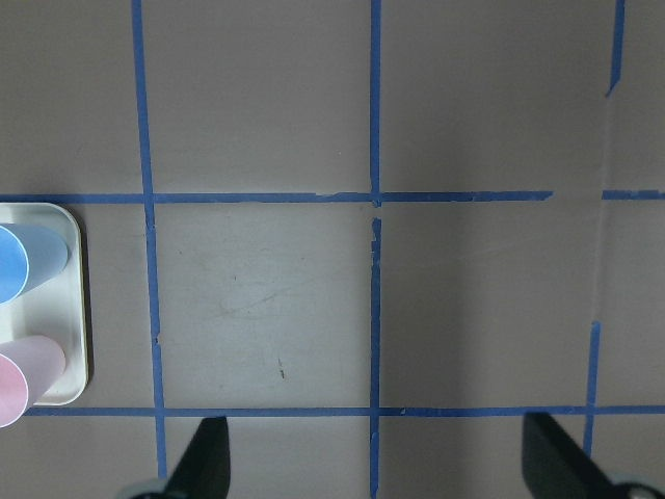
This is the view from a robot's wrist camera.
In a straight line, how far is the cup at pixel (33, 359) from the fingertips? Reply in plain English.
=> The gap from the gripper tips to the cup at pixel (33, 359) is around 44.3 centimetres.
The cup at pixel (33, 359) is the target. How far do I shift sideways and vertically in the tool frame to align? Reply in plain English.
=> To line the gripper up with the cup at pixel (33, 359) in its own frame, it should move 31.2 centimetres to the left and 8.4 centimetres down.
